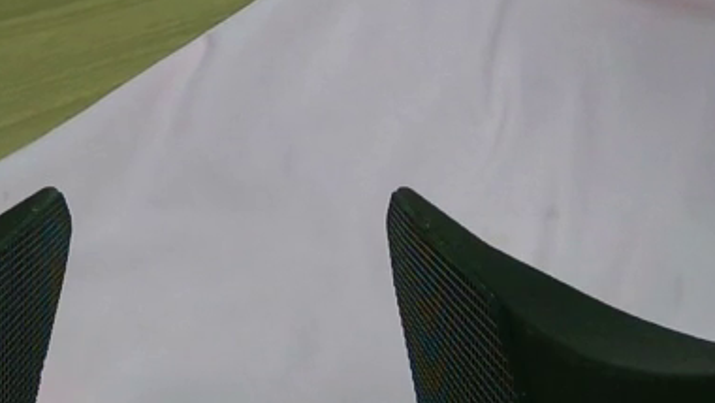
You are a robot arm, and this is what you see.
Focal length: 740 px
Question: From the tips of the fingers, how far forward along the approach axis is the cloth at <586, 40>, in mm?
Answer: I'd say 221mm.

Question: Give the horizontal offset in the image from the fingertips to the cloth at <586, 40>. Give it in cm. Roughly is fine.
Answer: 20cm to the right, approximately.

